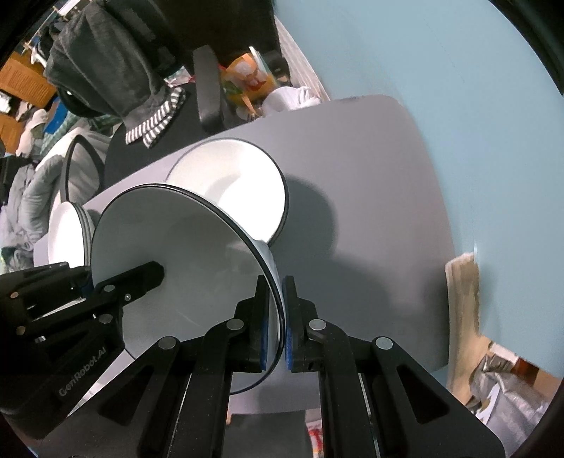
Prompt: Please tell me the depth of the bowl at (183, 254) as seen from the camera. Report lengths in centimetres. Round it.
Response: 13

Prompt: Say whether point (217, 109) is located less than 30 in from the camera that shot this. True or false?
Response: True

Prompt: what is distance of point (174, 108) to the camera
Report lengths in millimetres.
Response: 488

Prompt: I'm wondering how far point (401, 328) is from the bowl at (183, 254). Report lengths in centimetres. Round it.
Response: 23

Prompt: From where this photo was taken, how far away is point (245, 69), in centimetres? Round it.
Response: 61

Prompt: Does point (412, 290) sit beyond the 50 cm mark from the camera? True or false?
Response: False

